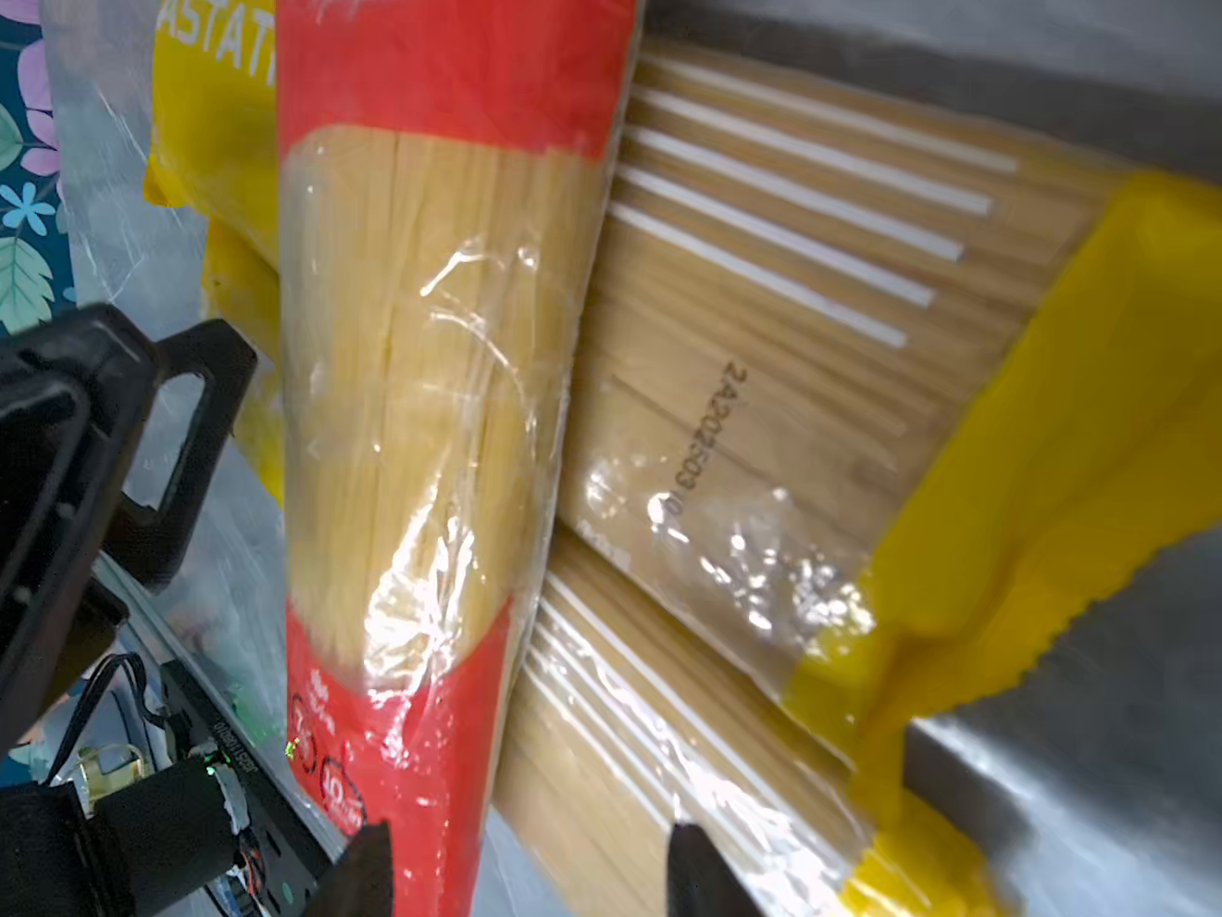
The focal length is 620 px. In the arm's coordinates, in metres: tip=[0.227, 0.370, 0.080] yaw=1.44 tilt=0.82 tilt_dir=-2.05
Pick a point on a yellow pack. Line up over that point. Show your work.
Yellow pack: pixel (214, 134)
Going straight down, the gripper lands at: (516, 854)
Error right in the picture ≈ -0.161 m
Error up in the picture ≈ 0.132 m
Picture right, in the arm's axes = (cos(yaw), sin(yaw)) = (cos(1.44), sin(1.44)) = (0.130, 0.991)
Picture up, in the arm's axes = (-sin(yaw), cos(yaw)) = (-0.991, 0.130)
Move = error right × picture right + error up × picture up = -0.161 × (0.130, 0.991) + 0.132 × (-0.991, 0.130) = (-0.152, -0.142) m
New position = tip + move = (0.227, 0.370) + (-0.152, -0.142) = (0.075, 0.228) m
Distance to move = √((-0.152)² + (-0.142)²) = 0.208 m
Lined up before moving (within 0.02 m)? 0.208 ≥ 0.02, so no
